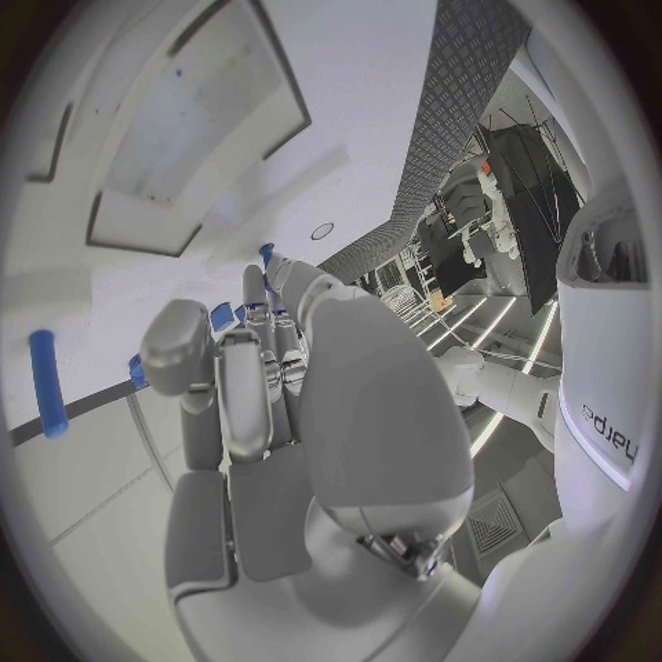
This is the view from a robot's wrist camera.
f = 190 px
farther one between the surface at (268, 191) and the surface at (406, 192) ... surface at (406, 192)
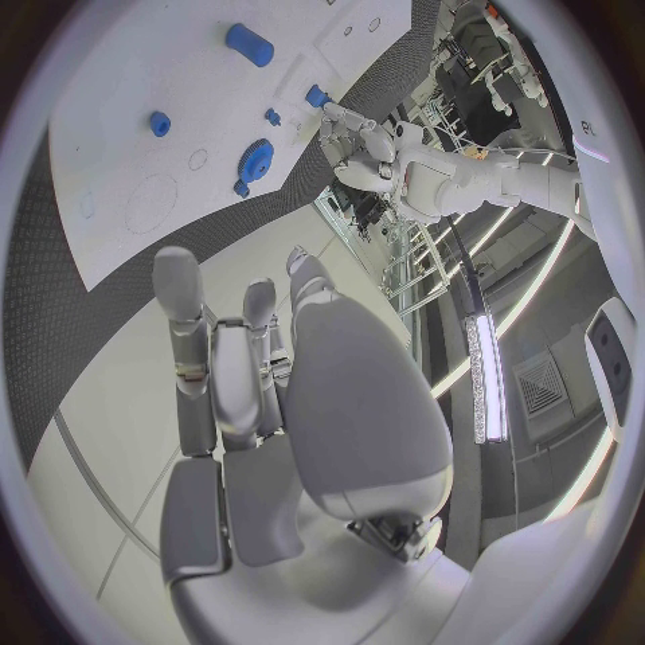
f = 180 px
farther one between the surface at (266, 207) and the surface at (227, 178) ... surface at (266, 207)
